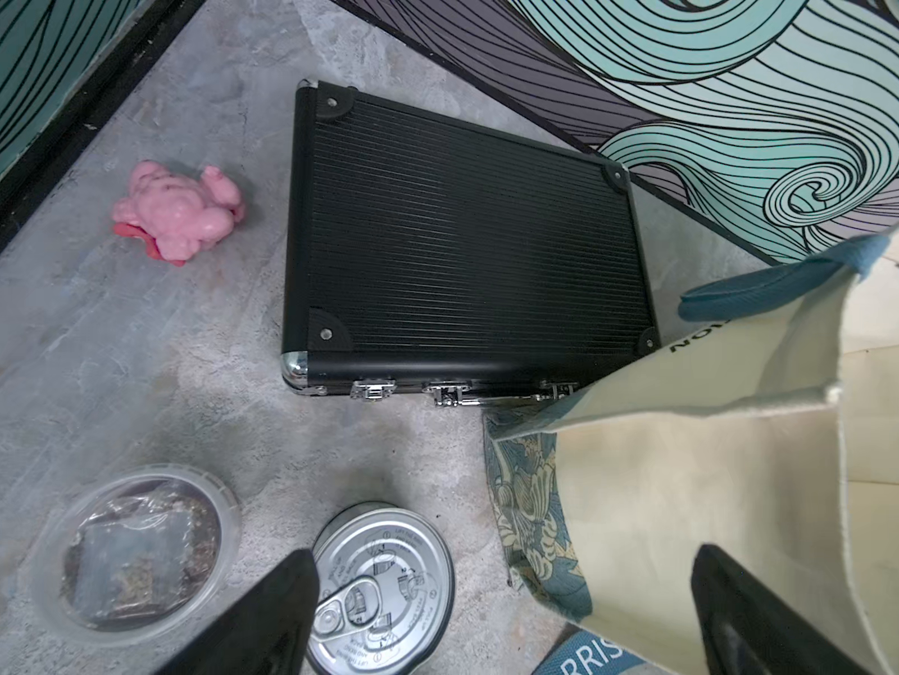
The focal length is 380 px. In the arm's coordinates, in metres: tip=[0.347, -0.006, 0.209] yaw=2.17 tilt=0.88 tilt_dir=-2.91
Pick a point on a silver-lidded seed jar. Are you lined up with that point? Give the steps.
Silver-lidded seed jar: pixel (391, 579)
Going straight down, the gripper lands at: (414, 521)
Gap right in the picture ≈ -0.009 m
Gap up in the picture ≈ -0.024 m
Picture right, in the arm's axes = (cos(yaw), sin(yaw)) = (cos(2.17), sin(2.17)) = (-0.564, 0.826)
Picture up, in the arm's axes = (-sin(yaw), cos(yaw)) = (-0.826, -0.564)
Move = gap right × picture right + gap up × picture up = -0.009 × (-0.564, 0.826) + (-0.024) × (-0.826, -0.564) = (0.025, 0.006) m
New position = tip + move = (0.347, -0.006) + (0.025, 0.006) = (0.372, 0.000) m
Distance to move = √(0.025² + 0.006²) = 0.026 m
Lined up (within 0.02 m)? 0.026 ≥ 0.02, so no
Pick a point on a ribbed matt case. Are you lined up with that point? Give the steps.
Ribbed matt case: pixel (467, 251)
Going straight down, the gripper lands at: (414, 521)
Gap right in the picture ≈ 0.029 m
Gap up in the picture ≈ 0.168 m
Picture right, in the arm's axes = (cos(yaw), sin(yaw)) = (cos(2.17), sin(2.17)) = (-0.564, 0.826)
Picture up, in the arm's axes = (-sin(yaw), cos(yaw)) = (-0.826, -0.564)
Move = gap right × picture right + gap up × picture up = 0.029 × (-0.564, 0.826) + 0.168 × (-0.826, -0.564) = (-0.155, -0.071) m
New position = tip + move = (0.347, -0.006) + (-0.155, -0.071) = (0.192, -0.077) m
Distance to move = √((-0.155)² + (-0.071)²) = 0.170 m
Lined up (within 0.02 m)? 0.170 ≥ 0.02, so no
